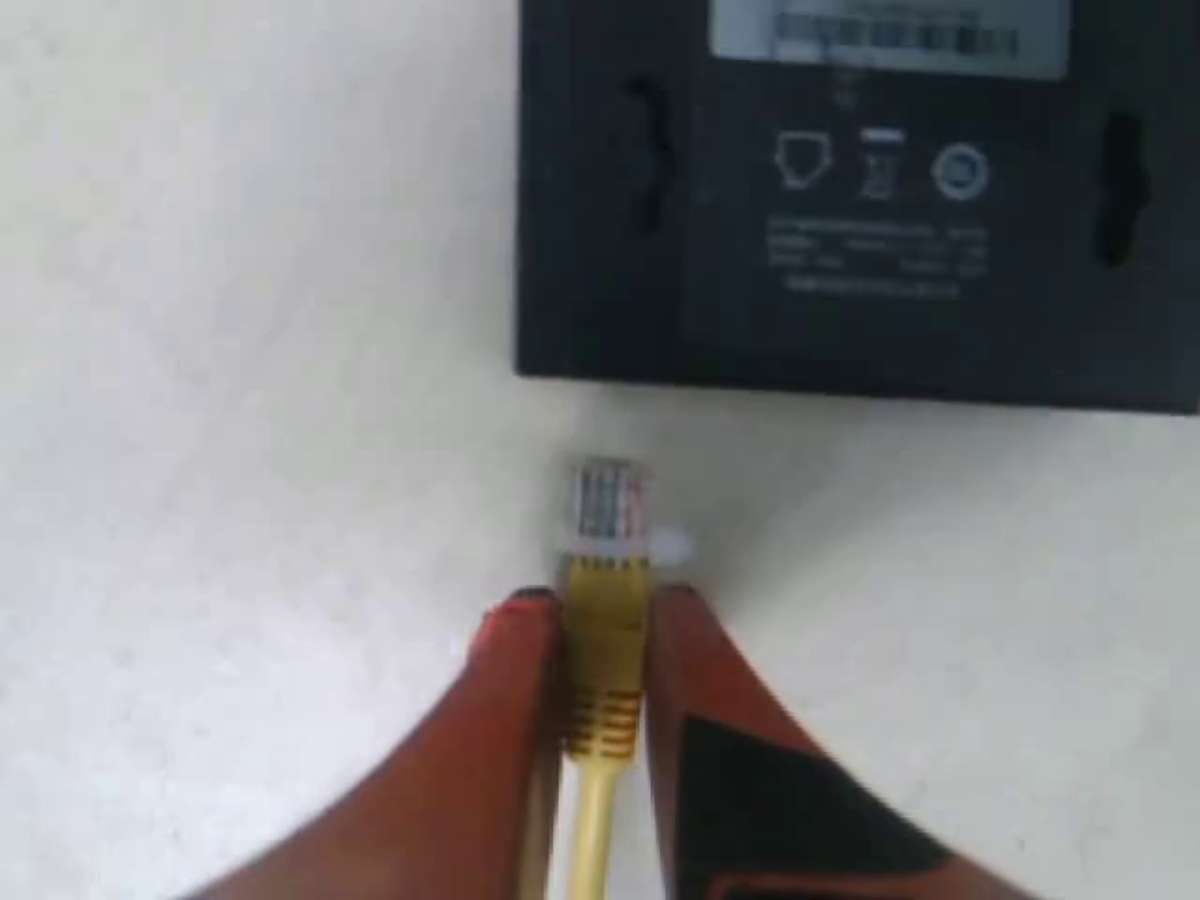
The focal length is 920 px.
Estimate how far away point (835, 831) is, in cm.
6.8
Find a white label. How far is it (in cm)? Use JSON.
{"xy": [998, 38], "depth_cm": 10.5}
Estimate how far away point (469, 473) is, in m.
0.134
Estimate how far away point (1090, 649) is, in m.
0.140
